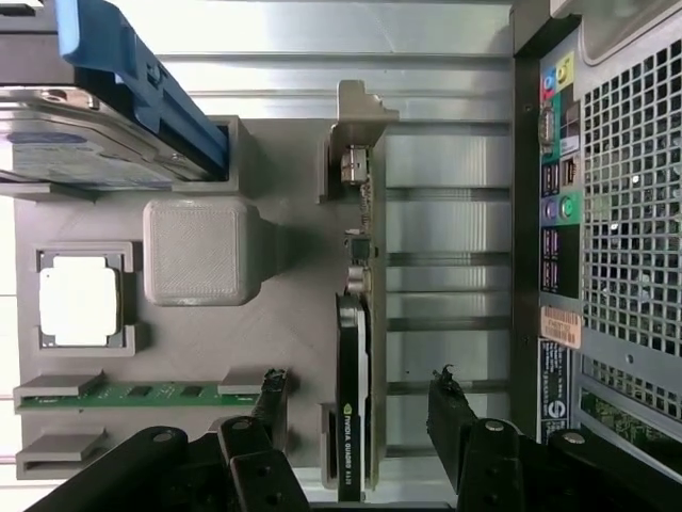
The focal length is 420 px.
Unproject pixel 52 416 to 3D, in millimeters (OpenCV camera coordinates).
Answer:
(-170, 92, 245)

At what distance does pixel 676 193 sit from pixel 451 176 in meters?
0.123

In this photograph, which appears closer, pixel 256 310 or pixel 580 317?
pixel 580 317

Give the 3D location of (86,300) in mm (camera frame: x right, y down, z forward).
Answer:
(-140, 22, 230)

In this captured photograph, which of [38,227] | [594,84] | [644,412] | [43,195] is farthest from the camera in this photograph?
[38,227]

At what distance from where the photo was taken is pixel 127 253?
0.235 meters

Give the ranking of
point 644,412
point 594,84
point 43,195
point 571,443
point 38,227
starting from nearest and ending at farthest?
point 571,443
point 644,412
point 594,84
point 43,195
point 38,227

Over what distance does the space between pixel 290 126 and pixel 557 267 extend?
0.169m

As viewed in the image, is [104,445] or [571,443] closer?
[571,443]

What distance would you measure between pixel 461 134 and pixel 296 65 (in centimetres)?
10.8

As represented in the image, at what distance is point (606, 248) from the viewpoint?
18.4cm

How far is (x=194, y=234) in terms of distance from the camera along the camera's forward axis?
107 millimetres

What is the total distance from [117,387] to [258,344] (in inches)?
3.25

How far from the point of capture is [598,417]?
216 millimetres

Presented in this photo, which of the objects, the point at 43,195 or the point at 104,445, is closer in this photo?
the point at 43,195

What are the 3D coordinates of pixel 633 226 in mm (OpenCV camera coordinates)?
(118, -14, 167)

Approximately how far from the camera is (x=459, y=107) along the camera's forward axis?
0.829 ft

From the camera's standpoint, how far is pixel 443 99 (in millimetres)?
252

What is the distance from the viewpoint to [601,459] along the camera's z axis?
0.087 m

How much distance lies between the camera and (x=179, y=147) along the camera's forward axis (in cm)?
15.5

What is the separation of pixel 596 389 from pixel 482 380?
6.2 centimetres

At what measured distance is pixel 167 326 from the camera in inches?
9.70

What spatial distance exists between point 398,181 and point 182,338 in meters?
0.159
